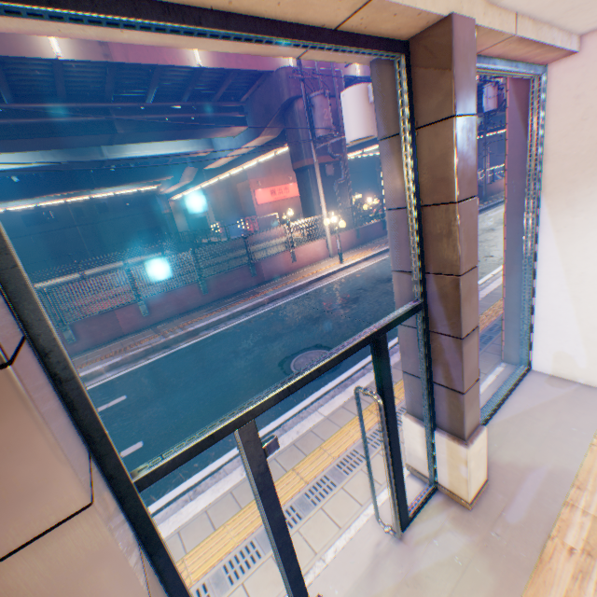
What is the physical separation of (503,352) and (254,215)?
3221 centimetres

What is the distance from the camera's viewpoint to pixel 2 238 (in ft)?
3.37

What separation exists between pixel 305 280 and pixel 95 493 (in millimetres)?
11796

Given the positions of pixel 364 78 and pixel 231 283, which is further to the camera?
pixel 364 78

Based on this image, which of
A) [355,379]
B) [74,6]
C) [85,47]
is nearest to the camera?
[74,6]

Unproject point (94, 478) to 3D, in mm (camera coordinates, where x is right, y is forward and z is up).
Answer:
(-806, 1181, -714)

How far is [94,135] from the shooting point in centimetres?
1372

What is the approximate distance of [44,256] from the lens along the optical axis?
137 feet

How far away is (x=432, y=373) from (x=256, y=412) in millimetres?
1956

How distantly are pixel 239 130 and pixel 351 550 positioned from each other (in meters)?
20.2

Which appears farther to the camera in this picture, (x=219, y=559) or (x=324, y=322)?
(x=324, y=322)

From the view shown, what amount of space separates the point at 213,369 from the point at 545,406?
21.3ft

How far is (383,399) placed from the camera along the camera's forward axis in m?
2.54

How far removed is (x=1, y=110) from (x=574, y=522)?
1929 cm

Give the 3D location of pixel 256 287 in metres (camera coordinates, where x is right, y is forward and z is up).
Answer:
(-1.83, 13.13, 0.47)

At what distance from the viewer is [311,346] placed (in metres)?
7.59

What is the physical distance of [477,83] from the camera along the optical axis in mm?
25906

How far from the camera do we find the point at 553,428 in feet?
12.5

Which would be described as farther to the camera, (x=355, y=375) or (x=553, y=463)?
(x=355, y=375)

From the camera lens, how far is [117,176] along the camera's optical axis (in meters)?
28.1

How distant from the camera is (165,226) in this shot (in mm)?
51844

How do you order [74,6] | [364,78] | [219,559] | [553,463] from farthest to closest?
[364,78]
[553,463]
[219,559]
[74,6]

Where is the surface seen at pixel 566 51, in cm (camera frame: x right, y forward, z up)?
(285, 318, 262)
